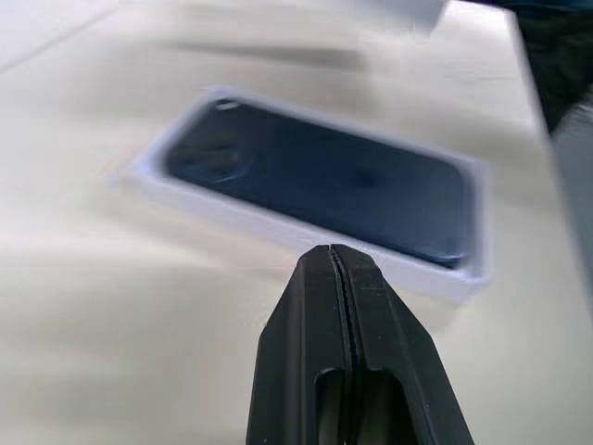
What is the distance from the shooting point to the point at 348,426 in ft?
0.201

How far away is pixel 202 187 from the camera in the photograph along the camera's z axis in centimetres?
17.3

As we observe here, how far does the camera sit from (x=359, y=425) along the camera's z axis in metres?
0.062

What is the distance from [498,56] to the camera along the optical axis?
35.8 centimetres

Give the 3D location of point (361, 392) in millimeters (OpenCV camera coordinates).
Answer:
(11, 28, 60)

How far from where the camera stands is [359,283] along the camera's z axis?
73 mm

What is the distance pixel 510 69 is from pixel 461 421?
0.386m

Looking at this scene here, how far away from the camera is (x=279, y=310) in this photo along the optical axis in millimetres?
71

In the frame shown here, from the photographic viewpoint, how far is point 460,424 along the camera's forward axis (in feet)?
0.174

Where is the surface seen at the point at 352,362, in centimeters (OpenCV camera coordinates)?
(0.9, 2.3, 6.0)

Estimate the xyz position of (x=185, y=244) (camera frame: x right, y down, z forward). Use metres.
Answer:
(-0.050, 0.009, 0.165)

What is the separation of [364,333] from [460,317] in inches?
4.21

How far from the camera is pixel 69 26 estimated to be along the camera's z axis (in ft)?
0.999

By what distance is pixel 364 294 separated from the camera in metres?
0.071

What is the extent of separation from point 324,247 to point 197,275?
3.43 inches
